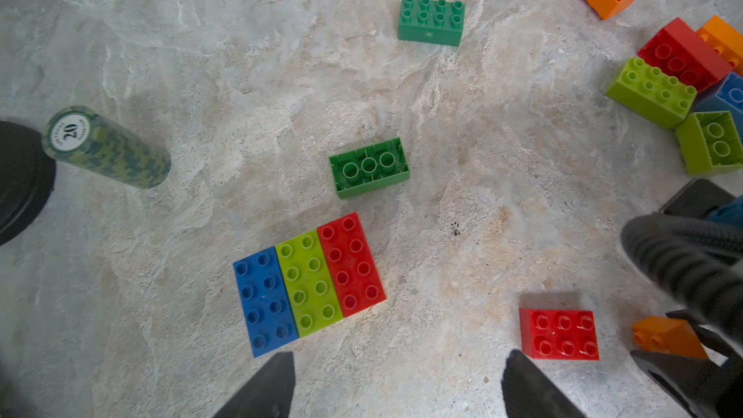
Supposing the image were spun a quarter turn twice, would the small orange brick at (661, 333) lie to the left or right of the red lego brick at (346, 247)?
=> left
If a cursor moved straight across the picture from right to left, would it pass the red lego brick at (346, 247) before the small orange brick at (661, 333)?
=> no
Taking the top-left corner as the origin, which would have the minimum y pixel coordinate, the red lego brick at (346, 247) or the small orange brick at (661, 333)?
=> the red lego brick
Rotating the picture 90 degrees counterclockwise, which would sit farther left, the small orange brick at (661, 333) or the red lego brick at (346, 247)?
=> the red lego brick
